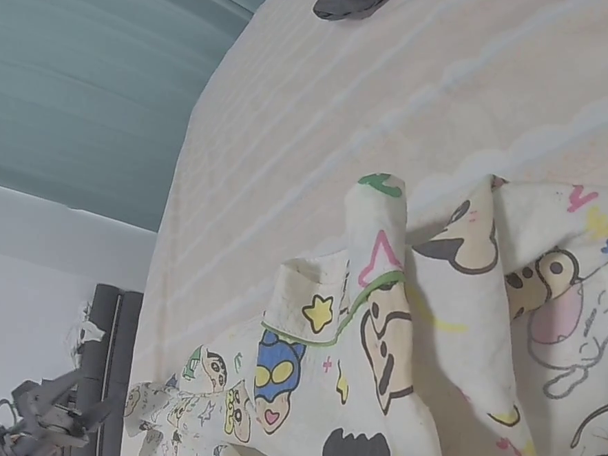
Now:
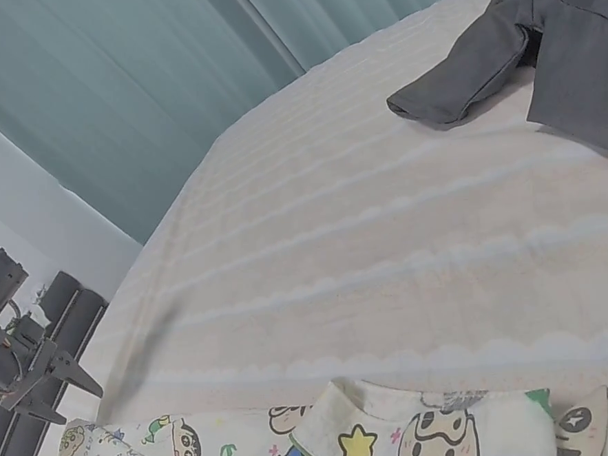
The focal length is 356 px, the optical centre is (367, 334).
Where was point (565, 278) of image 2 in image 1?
[479, 101]
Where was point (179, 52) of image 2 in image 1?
[128, 43]
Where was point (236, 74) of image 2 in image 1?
[193, 42]
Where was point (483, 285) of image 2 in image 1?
[410, 137]
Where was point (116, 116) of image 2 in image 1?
[94, 124]
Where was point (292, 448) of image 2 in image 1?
[266, 332]
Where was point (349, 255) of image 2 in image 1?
[305, 160]
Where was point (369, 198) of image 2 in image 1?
[315, 103]
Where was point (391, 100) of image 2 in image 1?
[316, 9]
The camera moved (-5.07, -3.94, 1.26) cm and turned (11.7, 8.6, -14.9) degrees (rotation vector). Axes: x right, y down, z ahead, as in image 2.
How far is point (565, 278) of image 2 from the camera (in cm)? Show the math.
In image 1: (479, 101)
Lens distortion: too large to triangulate
Depth by eye ≈ 17.8 cm
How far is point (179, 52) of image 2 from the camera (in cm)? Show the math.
In image 1: (128, 43)
Lens distortion: too large to triangulate
Depth by eye ≈ 111.7 cm
